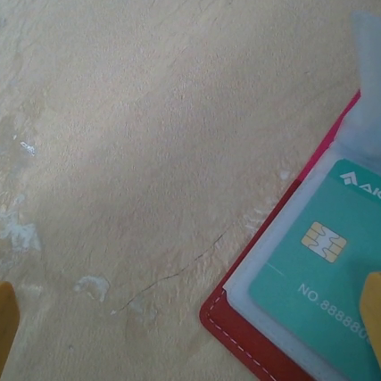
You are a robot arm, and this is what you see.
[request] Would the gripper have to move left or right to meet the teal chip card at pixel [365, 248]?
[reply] Right
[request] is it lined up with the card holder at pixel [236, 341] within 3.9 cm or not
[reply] Yes
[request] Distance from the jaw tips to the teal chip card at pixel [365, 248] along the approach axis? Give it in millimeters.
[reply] 11 mm
